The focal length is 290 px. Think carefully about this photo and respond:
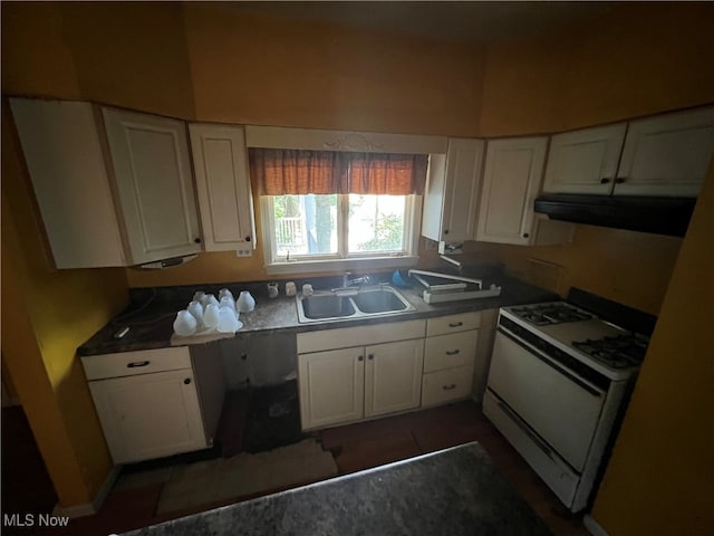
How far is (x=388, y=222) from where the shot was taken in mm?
2359

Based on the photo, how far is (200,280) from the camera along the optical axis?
2059mm

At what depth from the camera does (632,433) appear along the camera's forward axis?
1.26 m

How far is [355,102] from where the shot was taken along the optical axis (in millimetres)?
1759

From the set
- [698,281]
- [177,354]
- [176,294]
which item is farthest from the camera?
[176,294]

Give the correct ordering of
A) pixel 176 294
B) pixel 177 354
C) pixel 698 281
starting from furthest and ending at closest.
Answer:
pixel 176 294 > pixel 177 354 > pixel 698 281

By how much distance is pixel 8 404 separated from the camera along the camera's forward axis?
2.17 metres

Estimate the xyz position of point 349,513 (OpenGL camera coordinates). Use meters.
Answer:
(-0.02, -0.60, -0.70)

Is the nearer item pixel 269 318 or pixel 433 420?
pixel 269 318

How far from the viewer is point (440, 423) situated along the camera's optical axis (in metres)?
2.10

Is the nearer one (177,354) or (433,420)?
(177,354)

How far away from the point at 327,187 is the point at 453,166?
2.89 ft

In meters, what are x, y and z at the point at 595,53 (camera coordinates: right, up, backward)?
(1.24, 1.12, -1.49)

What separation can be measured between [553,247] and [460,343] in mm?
986

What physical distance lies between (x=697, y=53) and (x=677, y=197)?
0.57 m

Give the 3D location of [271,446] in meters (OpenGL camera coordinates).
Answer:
(-0.57, -1.18, -1.91)

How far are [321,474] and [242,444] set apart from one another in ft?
1.93

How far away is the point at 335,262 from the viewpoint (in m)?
2.25

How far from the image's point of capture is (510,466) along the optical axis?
1779mm

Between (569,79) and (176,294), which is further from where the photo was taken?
(176,294)

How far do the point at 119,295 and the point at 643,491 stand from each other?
2.91 m

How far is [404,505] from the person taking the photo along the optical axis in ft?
2.35

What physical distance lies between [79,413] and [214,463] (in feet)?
2.59
